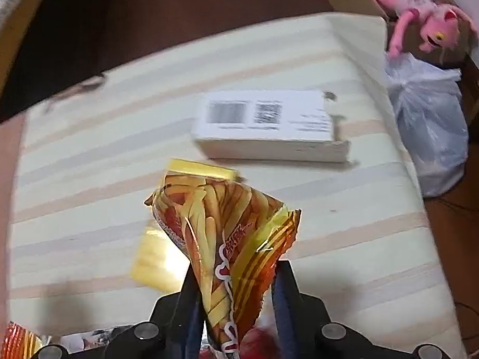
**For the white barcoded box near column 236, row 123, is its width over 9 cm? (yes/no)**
No

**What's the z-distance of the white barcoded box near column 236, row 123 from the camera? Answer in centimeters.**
About 21.8 cm

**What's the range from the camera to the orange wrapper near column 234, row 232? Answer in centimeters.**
About 10.6 cm

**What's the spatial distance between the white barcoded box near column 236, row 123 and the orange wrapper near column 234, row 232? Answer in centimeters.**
About 12.6 cm

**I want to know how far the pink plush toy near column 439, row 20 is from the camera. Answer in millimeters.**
About 494 mm

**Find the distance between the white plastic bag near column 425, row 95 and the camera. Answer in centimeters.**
About 54.4 cm

